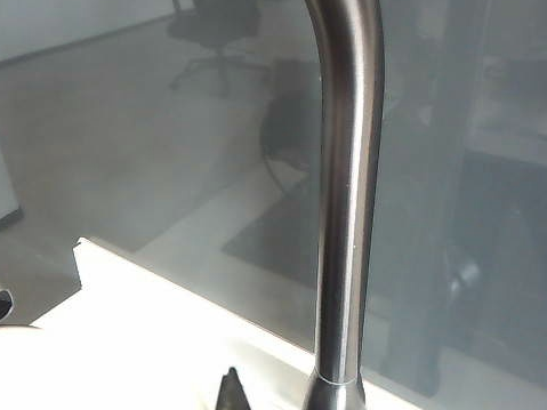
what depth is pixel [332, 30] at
17.4cm
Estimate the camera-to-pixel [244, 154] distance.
35.3cm
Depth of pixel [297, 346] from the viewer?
41.3cm
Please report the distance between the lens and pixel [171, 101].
37.3cm
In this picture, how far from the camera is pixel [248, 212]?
37.8cm
